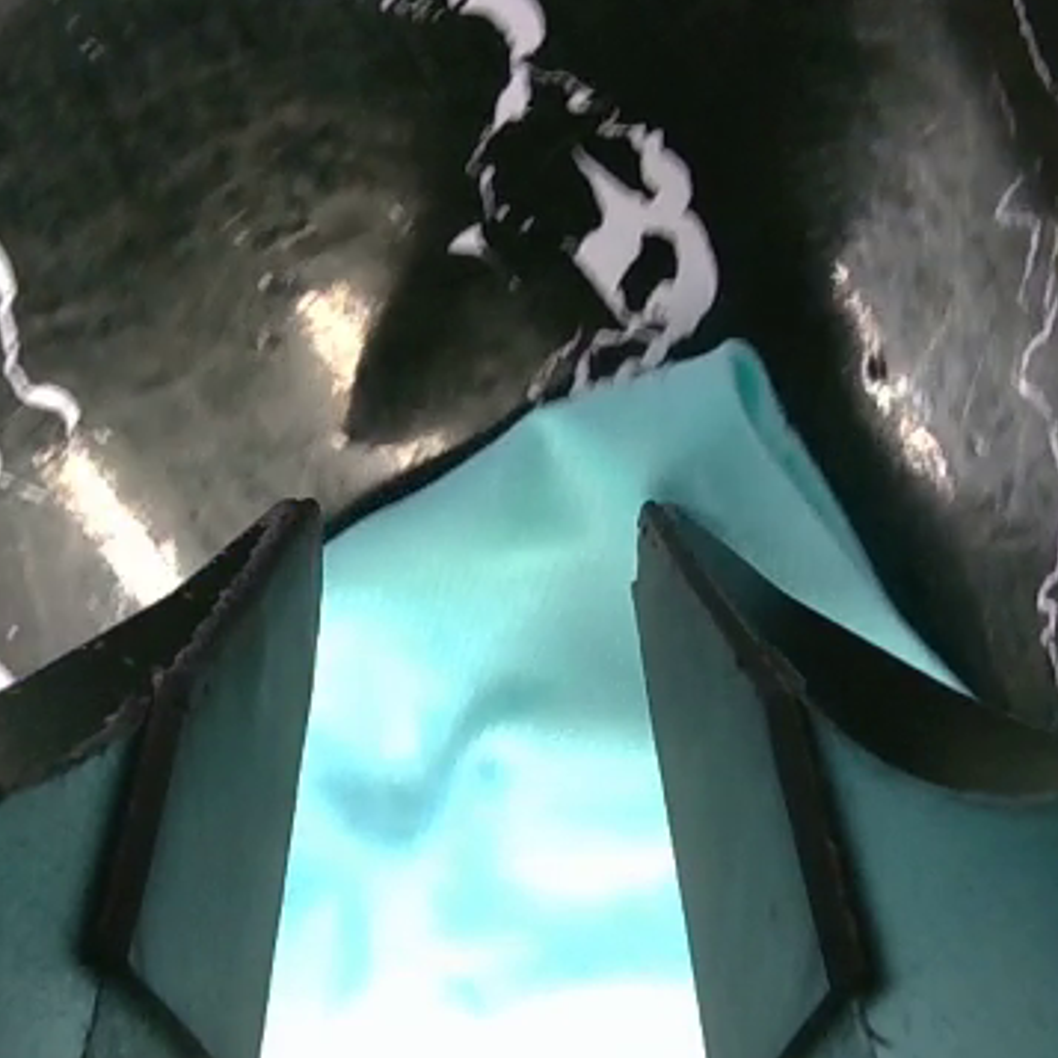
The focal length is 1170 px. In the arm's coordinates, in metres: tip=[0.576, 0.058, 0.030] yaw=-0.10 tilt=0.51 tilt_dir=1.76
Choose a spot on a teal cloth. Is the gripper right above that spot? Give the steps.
Teal cloth: pixel (484, 917)
Spot straight below the gripper: (486, 483)
Gap right in the image ≈ -0.001 m
Gap up in the image ≈ -0.079 m
Image right, in the arm's axes = (cos(yaw), sin(yaw)) = (cos(-0.10), sin(-0.10)) = (0.995, -0.100)
Image up, in the arm's axes = (-sin(yaw), cos(yaw)) = (0.100, 0.995)
Move = gap right × image right + gap up × image up = -0.001 × (0.995, -0.100) + (-0.079) × (0.100, 0.995) = (-0.009, -0.079) m
Goal = tip + move = (0.576, 0.058) + (-0.009, -0.079) = (0.567, -0.021) m
Distance to move = √((-0.009)² + (-0.079)²) = 0.080 m
Lined up (within 0.02 m)? 0.080 ≥ 0.02, so no
